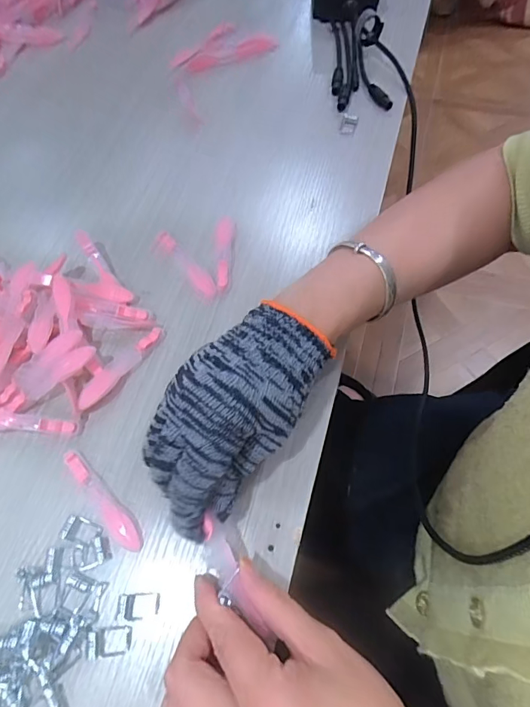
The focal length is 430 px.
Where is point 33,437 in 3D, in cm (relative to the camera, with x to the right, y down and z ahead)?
(-15.9, 5.8, 29.8)

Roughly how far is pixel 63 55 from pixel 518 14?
2173 mm

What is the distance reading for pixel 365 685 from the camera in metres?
0.20

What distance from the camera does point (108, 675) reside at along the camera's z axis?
9.35 inches

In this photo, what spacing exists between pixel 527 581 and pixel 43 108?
0.64 metres

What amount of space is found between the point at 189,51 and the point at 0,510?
474 millimetres

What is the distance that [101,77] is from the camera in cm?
48.9

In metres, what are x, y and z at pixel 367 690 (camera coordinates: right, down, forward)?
(0.048, 0.157, 0.203)

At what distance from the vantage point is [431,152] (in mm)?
1535

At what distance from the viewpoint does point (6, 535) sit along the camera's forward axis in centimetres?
27.7

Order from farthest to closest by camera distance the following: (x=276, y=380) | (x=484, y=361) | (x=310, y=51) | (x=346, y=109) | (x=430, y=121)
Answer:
(x=430, y=121) > (x=484, y=361) > (x=310, y=51) > (x=346, y=109) > (x=276, y=380)

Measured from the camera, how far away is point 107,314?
33.3cm

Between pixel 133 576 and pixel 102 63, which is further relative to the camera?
pixel 102 63

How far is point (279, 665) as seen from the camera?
0.19 meters

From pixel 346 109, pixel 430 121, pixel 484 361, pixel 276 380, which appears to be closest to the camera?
pixel 276 380

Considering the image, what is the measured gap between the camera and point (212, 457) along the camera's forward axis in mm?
224

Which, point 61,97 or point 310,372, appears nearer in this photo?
point 310,372

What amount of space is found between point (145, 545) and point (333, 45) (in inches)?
20.49

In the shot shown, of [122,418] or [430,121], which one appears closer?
[122,418]

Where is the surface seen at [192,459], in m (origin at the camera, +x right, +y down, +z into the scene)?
(-0.038, 0.055, 0.226)

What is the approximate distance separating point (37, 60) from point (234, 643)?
0.60 m

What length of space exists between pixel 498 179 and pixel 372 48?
0.826ft

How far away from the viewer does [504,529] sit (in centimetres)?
22.1
